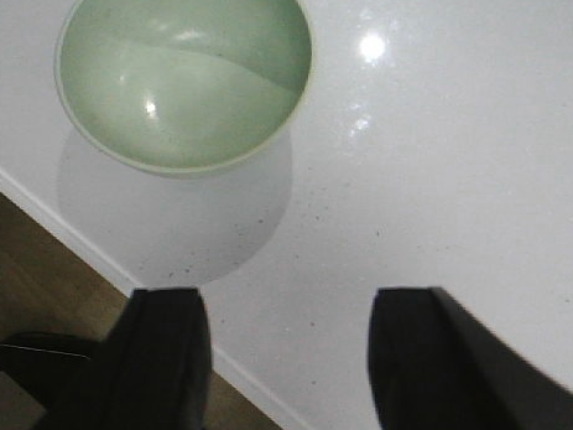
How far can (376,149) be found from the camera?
360 mm

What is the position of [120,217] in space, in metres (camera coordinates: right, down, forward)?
(-0.094, 0.001, 0.346)

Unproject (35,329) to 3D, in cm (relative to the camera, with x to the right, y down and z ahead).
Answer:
(-46.7, 21.0, 114.9)

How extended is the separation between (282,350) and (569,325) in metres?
0.152

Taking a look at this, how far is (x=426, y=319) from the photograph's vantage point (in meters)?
0.103

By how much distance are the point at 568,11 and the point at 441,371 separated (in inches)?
14.59

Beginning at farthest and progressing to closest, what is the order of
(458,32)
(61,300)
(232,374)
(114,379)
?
(61,300) → (458,32) → (232,374) → (114,379)

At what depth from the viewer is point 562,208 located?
351 mm

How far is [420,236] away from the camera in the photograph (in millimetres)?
346

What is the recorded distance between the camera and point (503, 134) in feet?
1.193

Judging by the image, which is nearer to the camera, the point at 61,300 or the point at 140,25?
the point at 140,25

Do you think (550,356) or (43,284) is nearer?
(550,356)

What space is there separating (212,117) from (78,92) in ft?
0.250

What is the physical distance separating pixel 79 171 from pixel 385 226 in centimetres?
17.9

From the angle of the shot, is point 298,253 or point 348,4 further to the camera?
point 348,4

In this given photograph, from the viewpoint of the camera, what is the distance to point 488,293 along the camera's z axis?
33.7 cm

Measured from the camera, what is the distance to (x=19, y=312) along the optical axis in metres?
1.157

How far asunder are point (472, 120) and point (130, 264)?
216mm

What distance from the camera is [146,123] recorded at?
344 mm

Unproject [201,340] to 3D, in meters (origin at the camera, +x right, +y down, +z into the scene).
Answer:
(-0.015, 0.022, 0.108)

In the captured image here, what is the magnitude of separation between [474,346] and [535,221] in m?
0.281

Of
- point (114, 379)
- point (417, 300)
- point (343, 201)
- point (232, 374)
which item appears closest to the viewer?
point (114, 379)

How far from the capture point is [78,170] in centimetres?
35.3
